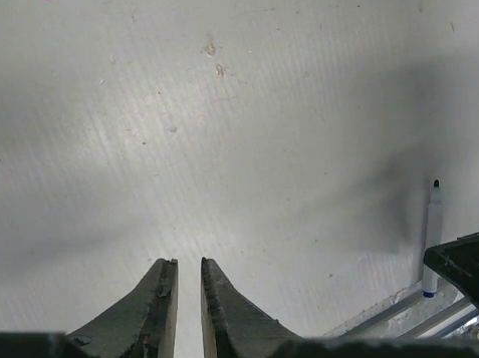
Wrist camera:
- Left or right: which way must the jaws travel to line up with the white pen? Answer in a sentence.
- To line up with the white pen, the gripper must shift right.
- What's the forward offset of the white pen from the fingertips along the tool axis? Answer in a sentence.
- Counting only the direction the gripper points, the white pen is ahead of the jaw tips by 0.107 m.
